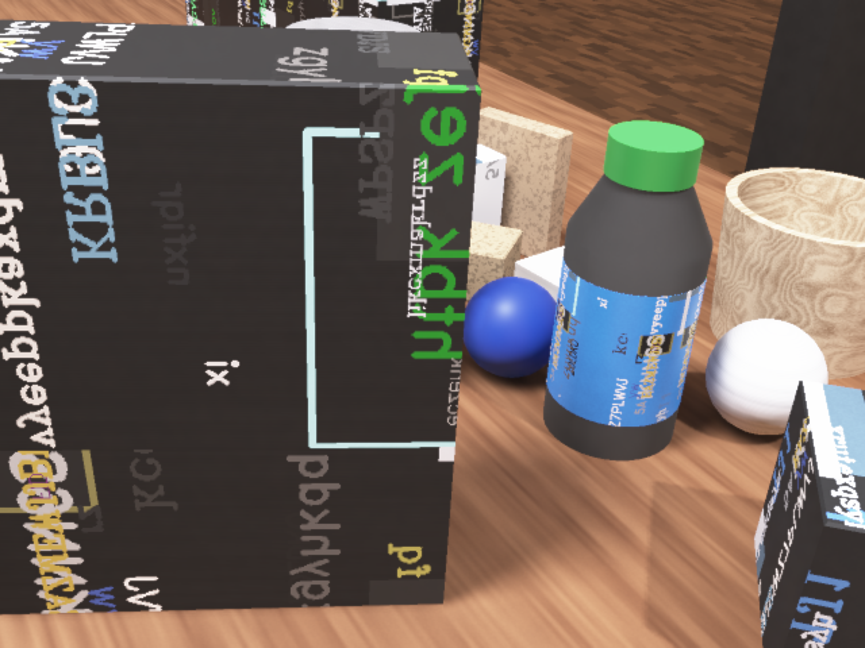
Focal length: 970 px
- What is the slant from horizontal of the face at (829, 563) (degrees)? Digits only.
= 90
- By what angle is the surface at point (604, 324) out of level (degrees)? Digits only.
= 90
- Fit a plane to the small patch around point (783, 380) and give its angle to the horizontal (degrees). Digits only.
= 61
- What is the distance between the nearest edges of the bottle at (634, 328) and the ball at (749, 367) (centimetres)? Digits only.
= 1
